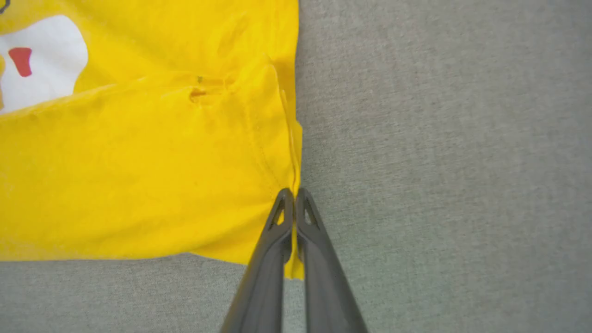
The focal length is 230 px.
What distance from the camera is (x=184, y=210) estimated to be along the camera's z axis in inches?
4.89

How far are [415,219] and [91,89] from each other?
204 mm

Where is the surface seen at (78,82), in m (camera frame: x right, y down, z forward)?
(-0.136, -0.052, 0.138)

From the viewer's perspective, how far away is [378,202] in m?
0.123

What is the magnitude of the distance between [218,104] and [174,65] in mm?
45

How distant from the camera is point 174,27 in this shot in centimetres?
13.7

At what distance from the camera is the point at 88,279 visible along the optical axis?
0.134 m

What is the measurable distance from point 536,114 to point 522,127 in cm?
1.2

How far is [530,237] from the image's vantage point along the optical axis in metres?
0.118

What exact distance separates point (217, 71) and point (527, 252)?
20.0 cm

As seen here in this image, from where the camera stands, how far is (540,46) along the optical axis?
12.9 centimetres

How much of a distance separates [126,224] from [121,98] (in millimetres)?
72

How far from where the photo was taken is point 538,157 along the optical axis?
0.396 feet

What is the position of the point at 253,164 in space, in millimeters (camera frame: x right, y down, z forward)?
(-21, 0, 117)

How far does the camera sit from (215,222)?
0.401 feet

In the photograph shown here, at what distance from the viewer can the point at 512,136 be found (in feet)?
0.401

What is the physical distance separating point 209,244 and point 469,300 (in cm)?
14.5

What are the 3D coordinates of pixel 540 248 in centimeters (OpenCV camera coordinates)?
(13.5, 4.6, 11.7)
